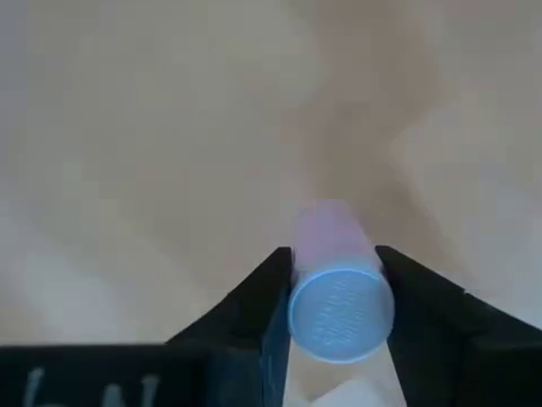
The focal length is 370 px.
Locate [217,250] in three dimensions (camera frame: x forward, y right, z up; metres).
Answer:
(0.231, -0.033, -0.029)

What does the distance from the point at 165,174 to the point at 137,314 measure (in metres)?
0.100

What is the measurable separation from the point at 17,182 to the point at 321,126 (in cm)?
18.2

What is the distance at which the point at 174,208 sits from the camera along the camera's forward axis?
224 mm

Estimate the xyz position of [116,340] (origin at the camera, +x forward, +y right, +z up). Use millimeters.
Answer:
(256, -104, -93)

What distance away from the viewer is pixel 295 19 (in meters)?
0.188

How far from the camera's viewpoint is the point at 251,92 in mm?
200

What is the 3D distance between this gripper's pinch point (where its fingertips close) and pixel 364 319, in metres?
0.024

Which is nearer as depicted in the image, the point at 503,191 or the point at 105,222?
the point at 503,191

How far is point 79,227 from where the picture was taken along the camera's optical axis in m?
0.232

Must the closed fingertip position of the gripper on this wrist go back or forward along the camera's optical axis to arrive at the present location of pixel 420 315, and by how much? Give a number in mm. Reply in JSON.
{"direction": "back", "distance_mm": 38}

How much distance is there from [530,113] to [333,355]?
0.188m

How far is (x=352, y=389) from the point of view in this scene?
0.259 meters

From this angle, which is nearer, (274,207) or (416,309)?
(416,309)

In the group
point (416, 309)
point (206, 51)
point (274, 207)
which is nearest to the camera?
point (416, 309)

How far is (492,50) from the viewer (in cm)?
18.5

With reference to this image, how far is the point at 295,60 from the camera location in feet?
0.636

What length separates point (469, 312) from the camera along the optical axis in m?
0.064

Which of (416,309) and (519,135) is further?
(519,135)

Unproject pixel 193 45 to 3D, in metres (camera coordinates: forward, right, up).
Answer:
(0.195, -0.041, 0.083)

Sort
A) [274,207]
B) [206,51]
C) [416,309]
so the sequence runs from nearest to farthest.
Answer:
[416,309] → [206,51] → [274,207]

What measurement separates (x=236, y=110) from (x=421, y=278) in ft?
0.497

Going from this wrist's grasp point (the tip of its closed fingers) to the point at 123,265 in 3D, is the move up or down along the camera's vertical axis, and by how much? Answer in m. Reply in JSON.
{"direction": "down", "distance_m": 0.021}

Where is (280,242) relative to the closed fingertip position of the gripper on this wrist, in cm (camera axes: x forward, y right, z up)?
(11.9, -1.2, -0.6)

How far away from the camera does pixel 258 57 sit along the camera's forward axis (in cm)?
19.5

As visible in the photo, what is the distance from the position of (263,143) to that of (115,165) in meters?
0.087

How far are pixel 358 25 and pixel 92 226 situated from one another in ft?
0.635
